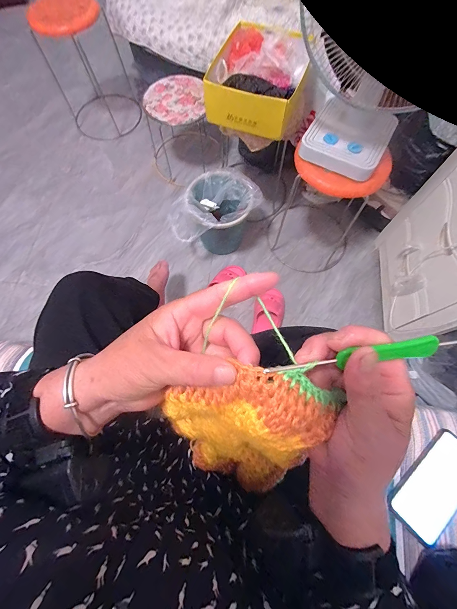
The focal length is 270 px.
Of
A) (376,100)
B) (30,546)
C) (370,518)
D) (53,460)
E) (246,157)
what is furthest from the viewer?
(246,157)

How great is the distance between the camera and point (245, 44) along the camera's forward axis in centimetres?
87.4

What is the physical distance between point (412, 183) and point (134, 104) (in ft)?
5.363

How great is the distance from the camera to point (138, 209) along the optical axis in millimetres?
1283

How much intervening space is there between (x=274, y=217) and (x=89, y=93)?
1.771 metres

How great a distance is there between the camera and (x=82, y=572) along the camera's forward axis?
0.507 feet

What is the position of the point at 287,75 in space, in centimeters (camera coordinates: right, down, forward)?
(19.7, -75.9, 88.9)

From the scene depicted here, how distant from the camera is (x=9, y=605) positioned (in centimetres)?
13.3

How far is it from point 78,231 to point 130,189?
0.327m

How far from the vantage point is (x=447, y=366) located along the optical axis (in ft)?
2.191

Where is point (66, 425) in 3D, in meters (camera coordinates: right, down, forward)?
(-0.123, 0.092, 0.204)

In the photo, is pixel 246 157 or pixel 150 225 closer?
pixel 150 225

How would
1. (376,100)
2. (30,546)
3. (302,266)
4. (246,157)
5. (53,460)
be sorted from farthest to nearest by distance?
(246,157) → (302,266) → (376,100) → (53,460) → (30,546)

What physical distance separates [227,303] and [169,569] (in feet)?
0.584

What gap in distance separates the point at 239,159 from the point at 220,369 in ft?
4.881

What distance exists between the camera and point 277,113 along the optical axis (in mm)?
771

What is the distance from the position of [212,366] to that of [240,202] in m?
0.974

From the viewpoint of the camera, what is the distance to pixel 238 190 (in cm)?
99.0

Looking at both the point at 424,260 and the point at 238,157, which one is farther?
the point at 238,157

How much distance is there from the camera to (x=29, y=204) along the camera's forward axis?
1311 millimetres

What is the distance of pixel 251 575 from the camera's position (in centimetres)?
23.9

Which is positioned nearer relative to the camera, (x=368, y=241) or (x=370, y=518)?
(x=370, y=518)

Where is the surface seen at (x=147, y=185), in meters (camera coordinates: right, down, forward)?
(-0.404, -0.594, 1.338)
